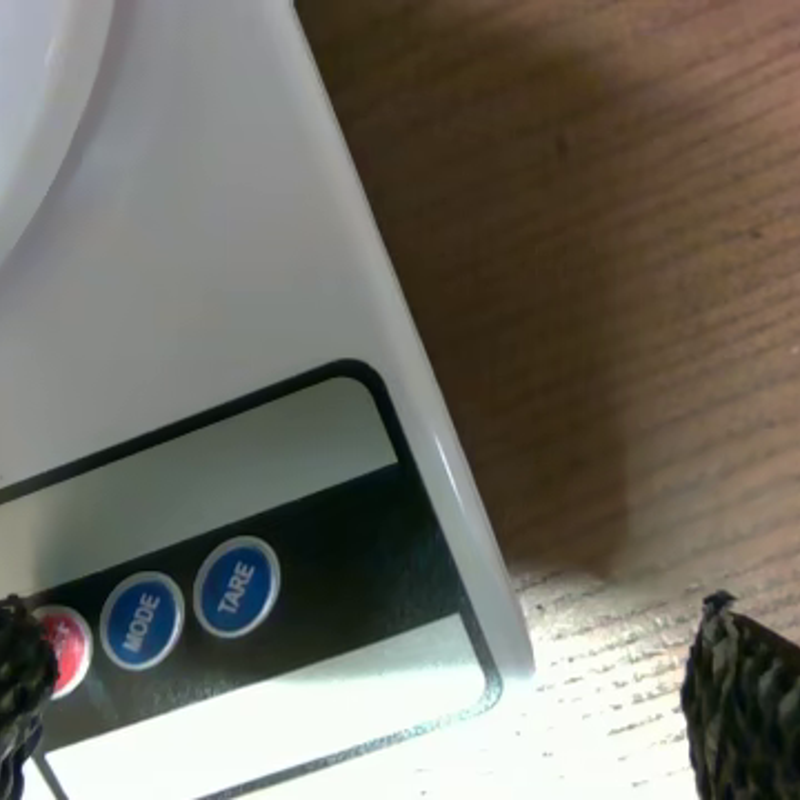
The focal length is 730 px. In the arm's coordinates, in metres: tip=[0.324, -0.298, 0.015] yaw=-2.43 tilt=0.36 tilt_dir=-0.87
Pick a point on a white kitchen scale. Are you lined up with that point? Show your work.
White kitchen scale: pixel (45, 378)
Going straight down, the gripper lands at: (367, 641)
Error right in the picture ≈ -0.041 m
Error up in the picture ≈ 0.037 m
Picture right, in the arm's axes = (cos(yaw), sin(yaw)) = (cos(-2.43), sin(-2.43)) = (-0.757, -0.653)
Picture up, in the arm's axes = (-sin(yaw), cos(yaw)) = (0.653, -0.757)
Move = error right · picture right + error up · picture up = -0.041 · (-0.757, -0.653) + 0.037 · (0.653, -0.757) = (0.055, -0.001) m
Goal = tip + move = (0.324, -0.298) + (0.055, -0.001) = (0.379, -0.299) m
Distance to move = √(0.055² + (-0.001)²) = 0.055 m
Lined up (within 0.02 m)? 0.055 ≥ 0.02, so no
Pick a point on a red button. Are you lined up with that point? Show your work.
Red button: pixel (65, 625)
Going straight down, the gripper lands at: (367, 641)
Error right in the picture ≈ -0.042 m
Error up in the picture ≈ 0.002 m
Picture right, in the arm's axes = (cos(yaw), sin(yaw)) = (cos(-2.43), sin(-2.43)) = (-0.757, -0.653)
Picture up, in the arm's axes = (-sin(yaw), cos(yaw)) = (0.653, -0.757)
Move = error right · picture right + error up · picture up = -0.042 · (-0.757, -0.653) + 0.002 · (0.653, -0.757) = (0.033, 0.026) m
Goal = tip + move = (0.324, -0.298) + (0.033, 0.026) = (0.357, -0.272) m
Distance to move = √(0.033² + 0.026²) = 0.042 m
Lined up (within 0.02 m)? 0.042 ≥ 0.02, so no
